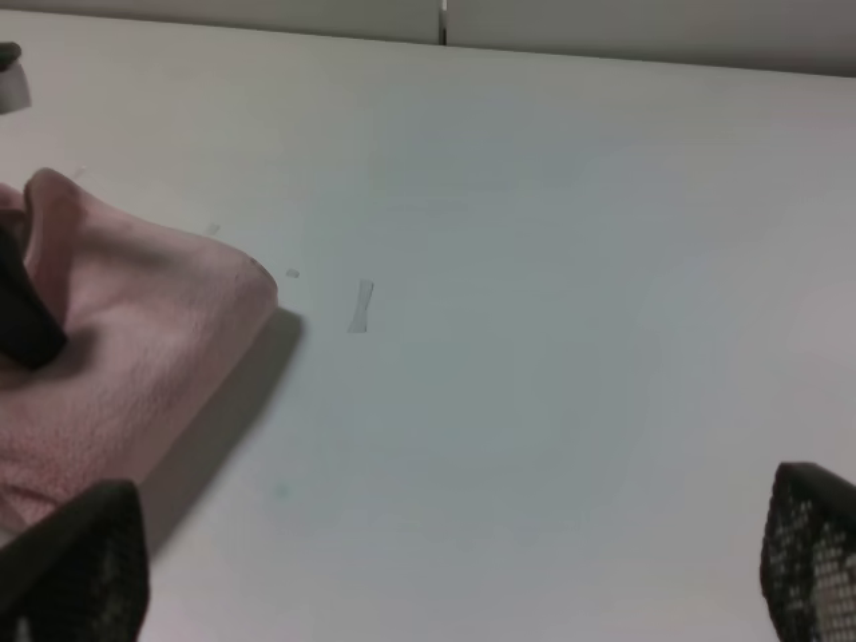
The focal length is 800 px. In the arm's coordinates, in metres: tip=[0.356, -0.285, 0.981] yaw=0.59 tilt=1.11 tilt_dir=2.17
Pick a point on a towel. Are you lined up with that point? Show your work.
Towel: pixel (135, 348)
Where the gripper would land if lowered vertically: below the image
Error right in the image ≈ -0.148 m
Error up in the image ≈ 0.198 m
Image right, in the arm's axes = (cos(yaw), sin(yaw)) = (cos(0.59), sin(0.59)) = (0.831, 0.556)
Image up, in the arm's axes = (-sin(yaw), cos(yaw)) = (-0.556, 0.831)
Move = error right × image right + error up × image up = -0.148 × (0.831, 0.556) + 0.198 × (-0.556, 0.831) = (-0.233, 0.082) m
Target = tip + move = (0.356, -0.285) + (-0.233, 0.082) = (0.123, -0.203) m
Length of the move = √((-0.233)² + 0.082²) = 0.247 m
Lined up (within 0.02 m)? 0.247 ≥ 0.02, so no
